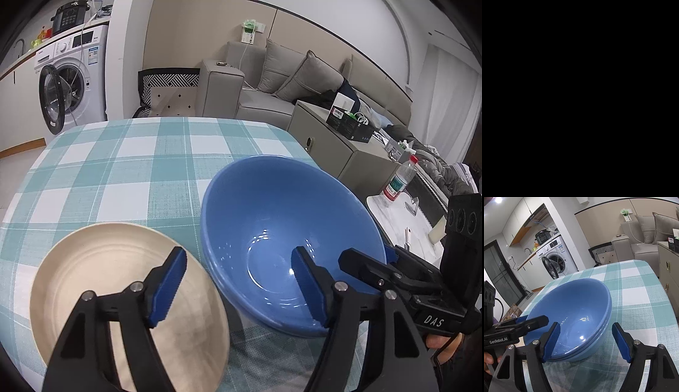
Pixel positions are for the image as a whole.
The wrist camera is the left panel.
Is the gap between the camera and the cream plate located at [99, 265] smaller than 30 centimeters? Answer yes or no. Yes
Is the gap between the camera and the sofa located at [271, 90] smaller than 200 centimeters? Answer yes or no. Yes
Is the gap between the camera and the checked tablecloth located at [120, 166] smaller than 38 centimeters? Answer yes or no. Yes
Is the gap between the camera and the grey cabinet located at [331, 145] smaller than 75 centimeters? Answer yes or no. Yes
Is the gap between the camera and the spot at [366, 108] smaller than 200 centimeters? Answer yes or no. Yes
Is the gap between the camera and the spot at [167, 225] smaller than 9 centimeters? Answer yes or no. No
